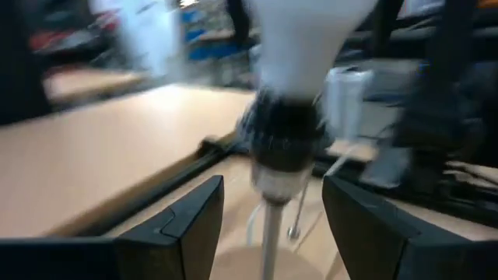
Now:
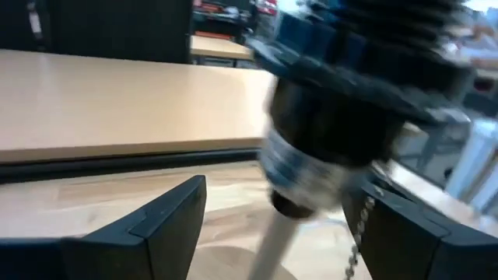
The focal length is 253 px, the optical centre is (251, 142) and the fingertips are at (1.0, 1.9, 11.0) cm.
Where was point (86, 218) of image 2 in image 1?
out of view
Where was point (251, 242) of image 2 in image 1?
[230, 242]
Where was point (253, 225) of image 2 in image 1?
[226, 227]
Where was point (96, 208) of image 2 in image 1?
out of view
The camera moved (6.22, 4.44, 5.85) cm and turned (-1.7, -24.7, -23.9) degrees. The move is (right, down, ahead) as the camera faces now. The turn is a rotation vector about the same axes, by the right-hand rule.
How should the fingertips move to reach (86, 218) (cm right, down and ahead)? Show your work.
Match in image 1: out of view, so can't triangulate
Depth by eye ≈ 27.1 cm
Right of the camera ≈ -17.9 cm
Down from the camera ≈ 8.2 cm
Offset = (right, down, depth) - fingertips = (-17.9, 8.2, 27.1) - (1.0, 1.9, 11.0) = (-18.9, 6.3, 16.1) cm
Would closing now pinch that exact spot? no
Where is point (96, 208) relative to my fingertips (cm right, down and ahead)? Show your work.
Match in image 1: out of view, so can't triangulate
Depth by eye ≈ 28.5 cm
Right of the camera ≈ -17.7 cm
Down from the camera ≈ 7.6 cm
Offset = (right, down, depth) - fingertips = (-17.7, 7.6, 28.5) - (1.0, 1.9, 11.0) = (-18.7, 5.7, 17.5) cm
Would closing now pinch that exact spot? no
